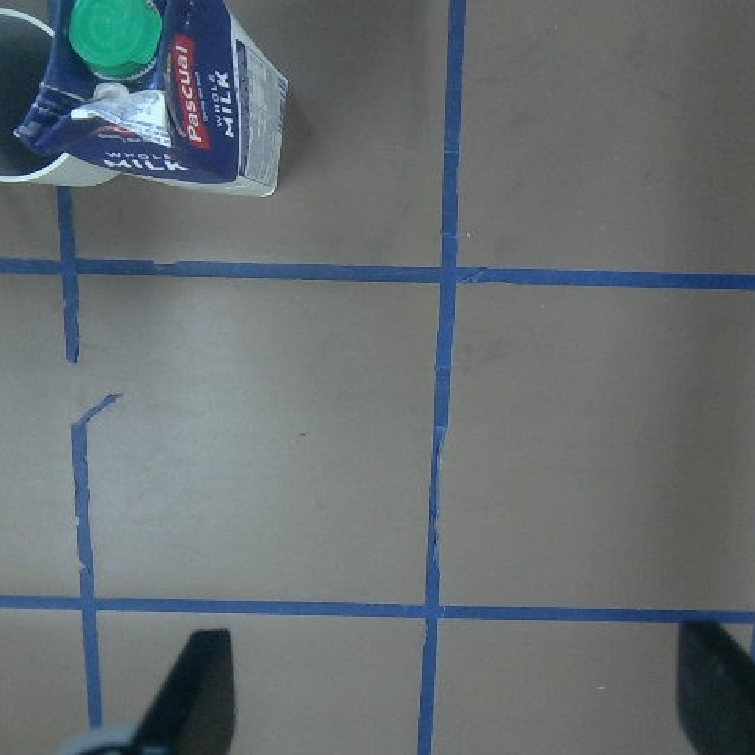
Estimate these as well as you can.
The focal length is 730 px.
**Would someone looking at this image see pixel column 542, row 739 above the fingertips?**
No.

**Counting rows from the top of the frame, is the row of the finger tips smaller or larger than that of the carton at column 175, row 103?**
The row number is larger for the finger tips.

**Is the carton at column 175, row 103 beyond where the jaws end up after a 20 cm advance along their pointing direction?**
No.

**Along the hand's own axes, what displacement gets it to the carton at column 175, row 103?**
Using the gripper's own axes, the move from the fingertips to the carton at column 175, row 103 is 9.6 cm left, 15.1 cm up and 12.9 cm forward.

